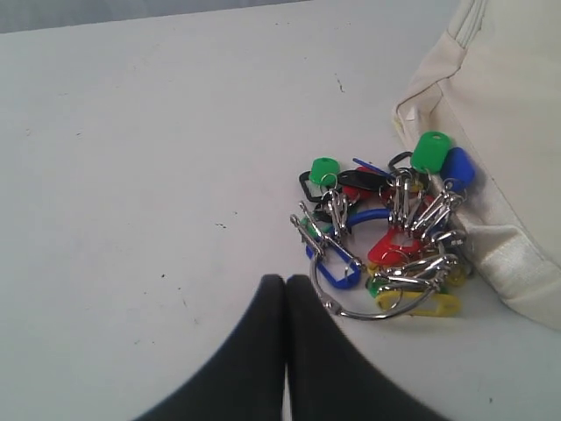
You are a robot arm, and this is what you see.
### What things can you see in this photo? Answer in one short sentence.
A pile of colourful plastic tags with metal clips and rings, a cream cloth item, a pale tabletop and a dark gripper at the bottom edge.

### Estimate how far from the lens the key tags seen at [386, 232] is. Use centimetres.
31.0 cm.

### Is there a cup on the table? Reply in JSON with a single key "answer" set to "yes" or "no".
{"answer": "no"}

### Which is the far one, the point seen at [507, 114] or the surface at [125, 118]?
That's the surface at [125, 118].

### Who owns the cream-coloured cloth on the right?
The photo doesn't show who owns it, so I can't tell.

